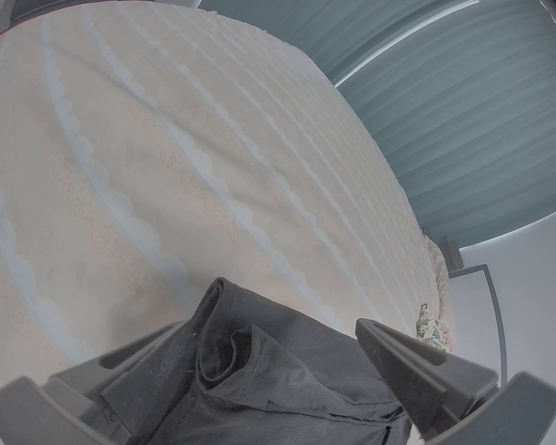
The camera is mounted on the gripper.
deeper of the surface at 202,242 and the surface at 318,283:
The surface at 318,283.
deeper of the surface at 193,113 and the surface at 181,327:
The surface at 193,113.
deeper of the surface at 121,334 and the surface at 415,107:
The surface at 415,107.
the surface at 415,107 / the surface at 193,113 distance:
1.476 m.
the surface at 259,171 observed depth:
0.194 m.
the surface at 318,283 to the surface at 259,171 straight line:
0.139 m.
point-to-point distance the surface at 202,242–the surface at 121,334:
0.081 m.
